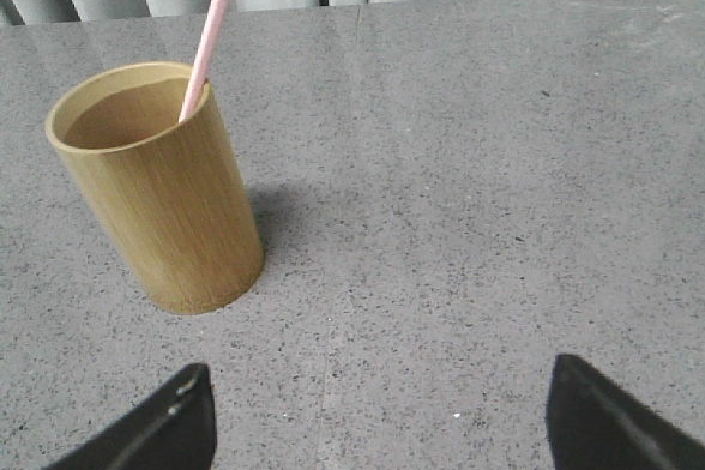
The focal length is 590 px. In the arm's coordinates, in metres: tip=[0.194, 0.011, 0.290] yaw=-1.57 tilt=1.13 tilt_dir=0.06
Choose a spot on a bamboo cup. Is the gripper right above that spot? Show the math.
Bamboo cup: at (162, 188)
Going straight down, the gripper lands: below the picture
Offset right in the picture ≈ -0.120 m
Offset up in the picture ≈ 0.162 m
Picture right, in the arm's axes = (cos(yaw), sin(yaw)) = (cos(-1.57), sin(-1.57)) = (0.001, -1.000)
Picture up, in the arm's axes = (-sin(yaw), cos(yaw)) = (1.000, 0.001)
Move = offset right × picture right + offset up × picture up = -0.120 × (0.001, -1.000) + 0.162 × (1.000, 0.001) = (0.162, 0.120) m
New position = tip + move = (0.194, 0.011) + (0.162, 0.120) = (0.356, 0.131) m
Length of the move = √(0.162² + 0.120²) = 0.202 m
Lined up (within 0.02 m)? 0.202 ≥ 0.02, so no
